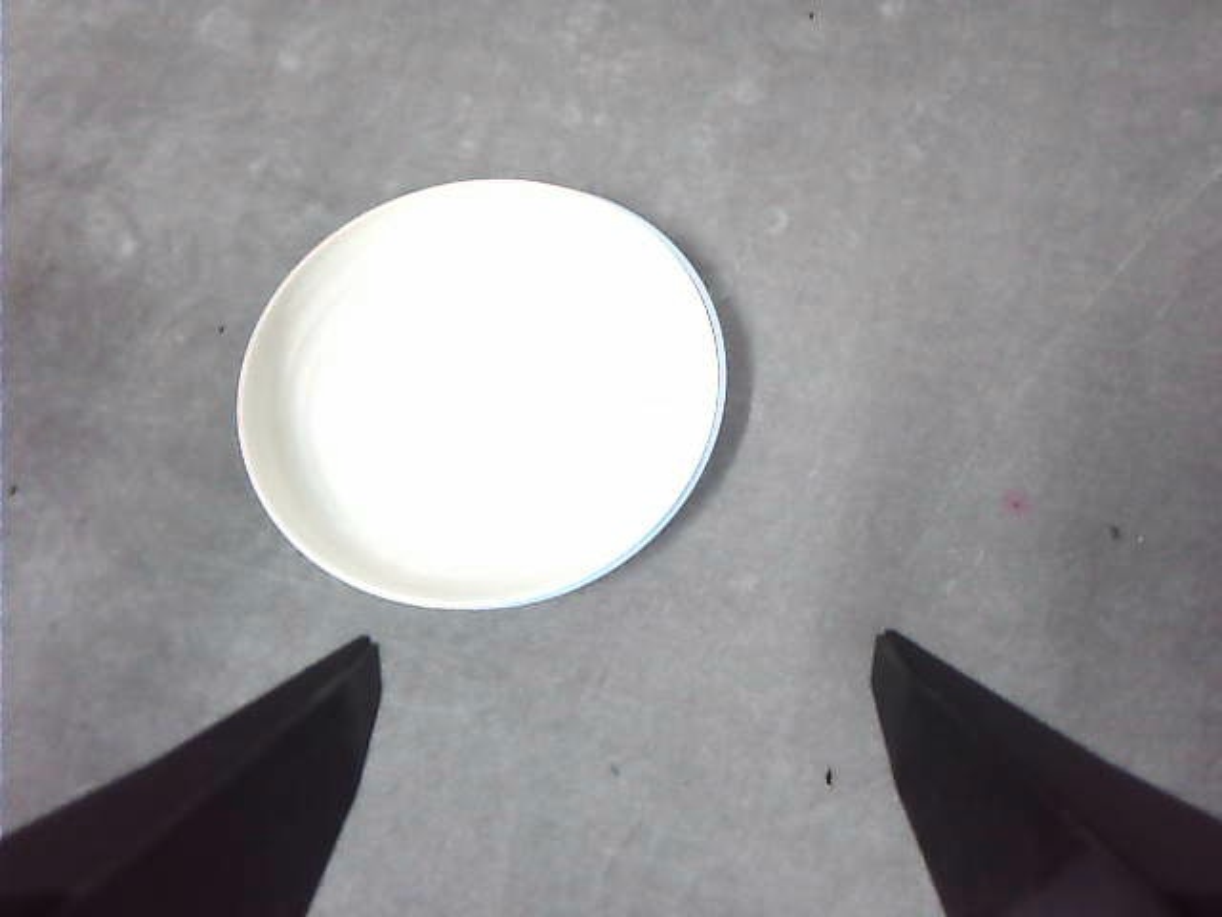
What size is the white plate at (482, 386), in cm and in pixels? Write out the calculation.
Physical size ≈ 21.1 cm
Opposite edges: (239, 394), (722, 394)
Apparent size = 722 - 239 = 483 px
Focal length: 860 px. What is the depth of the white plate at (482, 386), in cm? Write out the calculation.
Depth = focal length * physical size / apparent size = 860 * 21.1 / 483 = 37.6 cm
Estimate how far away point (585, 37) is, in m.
0.467
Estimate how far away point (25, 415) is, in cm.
42.2
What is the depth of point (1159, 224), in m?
0.387
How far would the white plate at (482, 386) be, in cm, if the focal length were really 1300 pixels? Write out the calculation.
Depth = focal length * physical size / apparent size = 1300 * 21.1 / 483 = 56.8 cm
